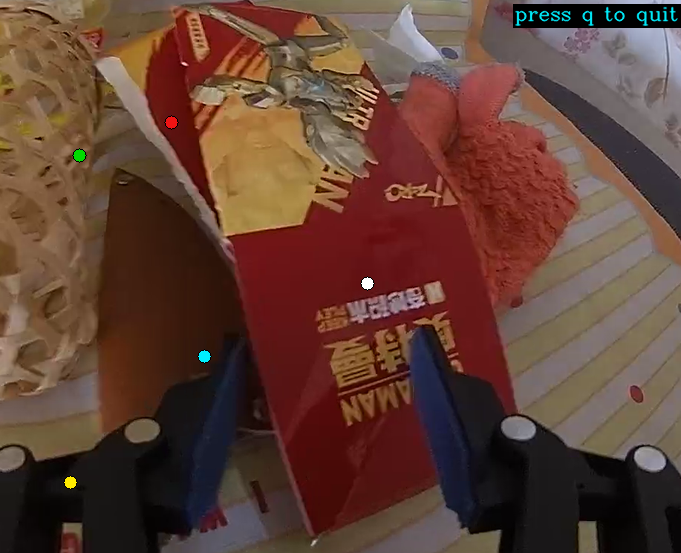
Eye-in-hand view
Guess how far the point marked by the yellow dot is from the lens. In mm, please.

around 64 millimetres

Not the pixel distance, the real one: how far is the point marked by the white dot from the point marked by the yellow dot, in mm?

around 89 millimetres

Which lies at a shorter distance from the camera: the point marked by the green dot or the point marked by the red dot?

the point marked by the green dot

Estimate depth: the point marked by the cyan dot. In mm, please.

around 125 millimetres

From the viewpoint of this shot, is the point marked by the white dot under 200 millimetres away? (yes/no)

yes

